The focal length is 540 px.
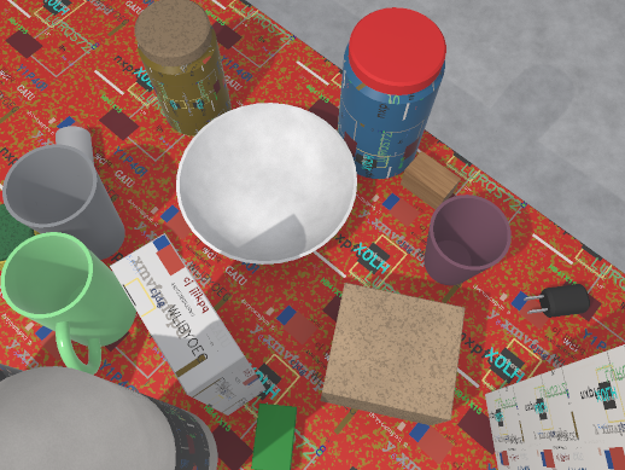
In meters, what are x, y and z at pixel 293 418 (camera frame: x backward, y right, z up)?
(-0.449, -0.016, -0.155)

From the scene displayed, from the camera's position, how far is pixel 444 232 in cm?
51.6

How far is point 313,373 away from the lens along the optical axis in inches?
19.03

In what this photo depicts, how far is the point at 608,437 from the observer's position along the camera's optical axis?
284 mm

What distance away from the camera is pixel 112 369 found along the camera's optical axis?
484 millimetres

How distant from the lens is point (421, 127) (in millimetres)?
494

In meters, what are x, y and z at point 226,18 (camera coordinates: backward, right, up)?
(-0.639, -0.099, 0.247)

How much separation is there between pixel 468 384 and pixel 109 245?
35.4 cm

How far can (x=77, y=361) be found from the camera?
1.342 ft

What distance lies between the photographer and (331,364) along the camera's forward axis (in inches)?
16.33

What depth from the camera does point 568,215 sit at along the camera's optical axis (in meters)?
1.454

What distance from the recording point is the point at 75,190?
50.3 cm

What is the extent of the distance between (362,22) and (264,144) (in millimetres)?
164

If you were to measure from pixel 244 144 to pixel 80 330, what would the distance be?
239 millimetres

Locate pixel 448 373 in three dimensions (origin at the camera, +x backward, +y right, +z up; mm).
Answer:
(-412, 105, -107)
